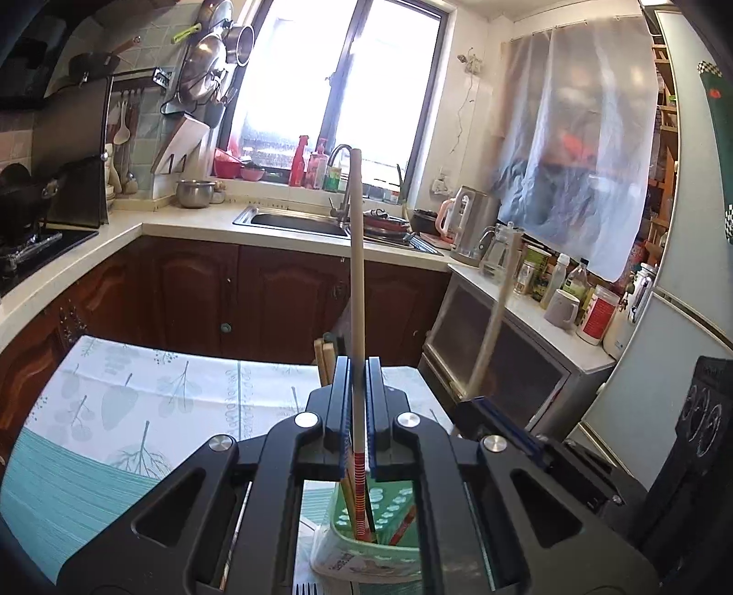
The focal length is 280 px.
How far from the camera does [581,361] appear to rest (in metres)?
0.56

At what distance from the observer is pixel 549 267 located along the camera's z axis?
3.121 feet

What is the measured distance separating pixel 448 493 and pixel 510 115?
72.71 inches

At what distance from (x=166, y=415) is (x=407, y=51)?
6.699ft

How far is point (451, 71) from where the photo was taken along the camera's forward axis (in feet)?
4.25

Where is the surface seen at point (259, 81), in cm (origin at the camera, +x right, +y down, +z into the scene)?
(-55.9, -113.3, 113.5)

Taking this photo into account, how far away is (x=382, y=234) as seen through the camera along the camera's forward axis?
108.2cm

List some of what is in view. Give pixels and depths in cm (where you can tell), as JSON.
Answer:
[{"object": "sink", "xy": [293, 222]}, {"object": "grey low cabinet", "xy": [504, 366], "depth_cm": 76.5}, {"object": "green basket", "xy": [390, 517]}, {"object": "leaf-print tablecloth", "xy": [137, 403], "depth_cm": 25.5}]

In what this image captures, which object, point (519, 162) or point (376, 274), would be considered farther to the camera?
point (519, 162)

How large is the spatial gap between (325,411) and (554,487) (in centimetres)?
7.3

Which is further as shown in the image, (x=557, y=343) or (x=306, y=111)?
(x=306, y=111)

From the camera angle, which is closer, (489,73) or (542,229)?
(542,229)

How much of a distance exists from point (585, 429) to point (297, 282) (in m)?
0.92

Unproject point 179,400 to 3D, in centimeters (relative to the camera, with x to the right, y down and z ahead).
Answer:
(-24.1, 14.4, 29.3)

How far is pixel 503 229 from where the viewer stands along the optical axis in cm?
101.3

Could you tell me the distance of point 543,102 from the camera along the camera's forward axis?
1013mm

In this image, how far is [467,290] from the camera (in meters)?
0.89

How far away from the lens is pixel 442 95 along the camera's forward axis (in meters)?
1.35
